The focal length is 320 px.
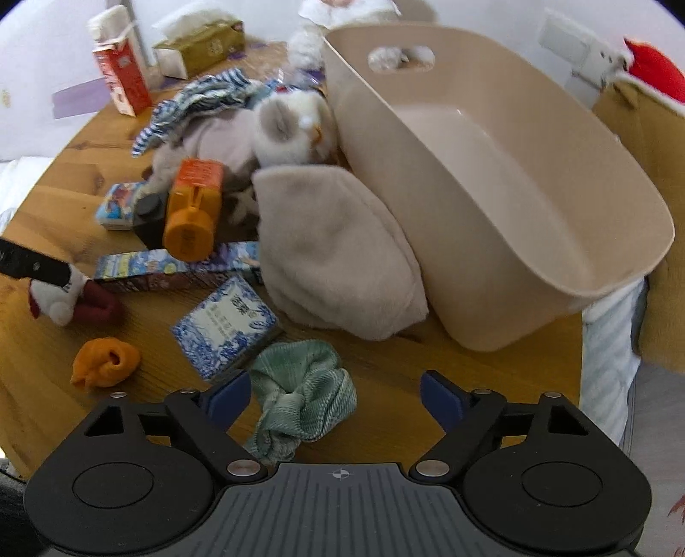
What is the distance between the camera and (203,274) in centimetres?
21.2

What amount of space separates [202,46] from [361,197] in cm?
45.7

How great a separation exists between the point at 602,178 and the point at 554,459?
274mm

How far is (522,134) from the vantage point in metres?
0.261

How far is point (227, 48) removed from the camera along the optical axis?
402 mm

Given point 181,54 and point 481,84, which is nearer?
point 481,84

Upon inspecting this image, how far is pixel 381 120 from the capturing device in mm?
160

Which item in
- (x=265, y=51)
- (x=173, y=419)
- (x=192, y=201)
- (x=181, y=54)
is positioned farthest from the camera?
(x=265, y=51)

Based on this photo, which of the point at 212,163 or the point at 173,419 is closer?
the point at 173,419

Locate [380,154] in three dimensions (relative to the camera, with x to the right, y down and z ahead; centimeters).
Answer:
(2.5, -9.1, 18.6)

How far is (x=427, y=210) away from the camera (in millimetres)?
164

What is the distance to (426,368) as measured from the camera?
0.204m

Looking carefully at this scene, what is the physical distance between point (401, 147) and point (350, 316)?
10.0cm

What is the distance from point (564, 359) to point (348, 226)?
0.197 meters

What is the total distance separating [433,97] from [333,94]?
7.19 inches

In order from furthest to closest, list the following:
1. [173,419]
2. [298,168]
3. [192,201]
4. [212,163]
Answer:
1. [212,163]
2. [192,201]
3. [298,168]
4. [173,419]

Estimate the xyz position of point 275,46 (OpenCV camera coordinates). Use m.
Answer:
(-0.116, -0.446, 0.426)

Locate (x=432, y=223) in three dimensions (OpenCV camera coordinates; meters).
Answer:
(0.050, -0.041, 0.166)

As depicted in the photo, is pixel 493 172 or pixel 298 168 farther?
pixel 493 172

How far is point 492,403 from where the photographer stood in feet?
0.264

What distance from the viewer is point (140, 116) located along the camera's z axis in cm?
34.8

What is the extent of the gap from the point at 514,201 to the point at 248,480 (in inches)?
12.16

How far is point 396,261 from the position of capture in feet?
0.575
